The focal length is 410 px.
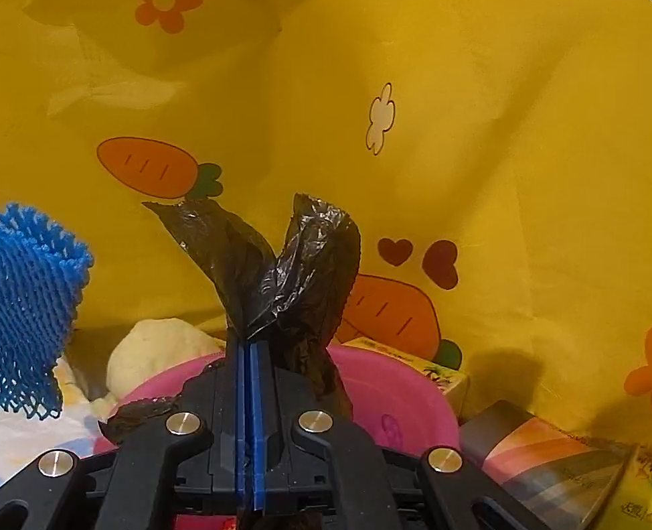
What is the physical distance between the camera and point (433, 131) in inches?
13.72

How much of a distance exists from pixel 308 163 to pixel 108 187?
10.35 inches

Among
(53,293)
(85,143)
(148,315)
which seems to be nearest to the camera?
(53,293)

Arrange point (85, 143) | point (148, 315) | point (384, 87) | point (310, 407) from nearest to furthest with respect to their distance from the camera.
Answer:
point (310, 407)
point (384, 87)
point (85, 143)
point (148, 315)

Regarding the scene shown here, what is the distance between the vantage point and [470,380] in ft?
1.333

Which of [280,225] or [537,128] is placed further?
[280,225]

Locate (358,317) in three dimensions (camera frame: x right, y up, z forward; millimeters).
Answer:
(40, -62, 492)

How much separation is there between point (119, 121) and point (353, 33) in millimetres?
305

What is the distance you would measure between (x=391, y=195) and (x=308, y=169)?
0.470ft

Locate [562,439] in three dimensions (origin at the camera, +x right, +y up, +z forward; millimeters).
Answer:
(215, -152, 298)

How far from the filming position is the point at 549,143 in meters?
0.286

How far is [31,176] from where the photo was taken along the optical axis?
39.8cm

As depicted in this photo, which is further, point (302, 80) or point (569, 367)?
point (302, 80)

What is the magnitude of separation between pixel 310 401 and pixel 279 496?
0.027 metres

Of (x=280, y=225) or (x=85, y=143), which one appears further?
(x=280, y=225)

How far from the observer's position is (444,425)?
24.6 centimetres

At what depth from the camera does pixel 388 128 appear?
0.376m

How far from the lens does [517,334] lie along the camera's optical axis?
35.4 cm

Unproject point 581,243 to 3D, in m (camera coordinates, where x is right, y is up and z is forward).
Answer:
(0.207, 0.013, 0.286)

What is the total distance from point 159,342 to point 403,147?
33.1 centimetres

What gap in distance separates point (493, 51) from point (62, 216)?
1.646ft

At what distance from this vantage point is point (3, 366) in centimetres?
14.8

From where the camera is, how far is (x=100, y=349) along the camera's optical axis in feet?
1.618
